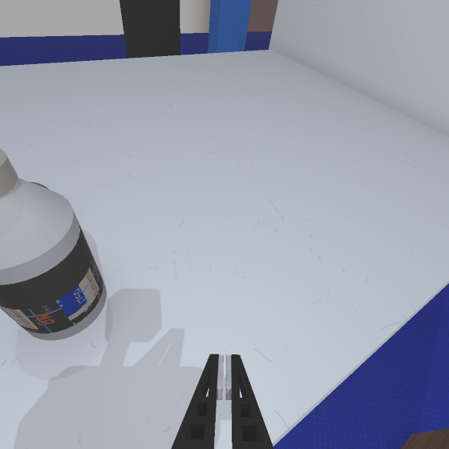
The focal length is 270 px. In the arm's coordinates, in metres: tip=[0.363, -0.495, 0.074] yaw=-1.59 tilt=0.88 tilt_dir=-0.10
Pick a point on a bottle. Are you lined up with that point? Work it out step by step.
Bottle: pixel (45, 260)
Spot straight below the gripper: (203, 416)
Error right in the image: about -0.102 m
Error up in the image: about 0.057 m
Image right, in the arm's axes = (cos(yaw), sin(yaw)) = (cos(-1.59), sin(-1.59)) = (-0.019, -1.000)
Image up, in the arm's axes = (-sin(yaw), cos(yaw)) = (1.000, -0.019)
Move = error right * image right + error up * image up = -0.102 * (-0.019, -1.000) + 0.057 * (1.000, -0.019) = (0.059, 0.101) m
New position = tip + move = (0.363, -0.495) + (0.059, 0.101) = (0.422, -0.394) m
Length of the move = sqrt(0.059^2 + 0.101^2) = 0.117 m
Lined up (within 0.02 m)? 0.117 >= 0.02, so no
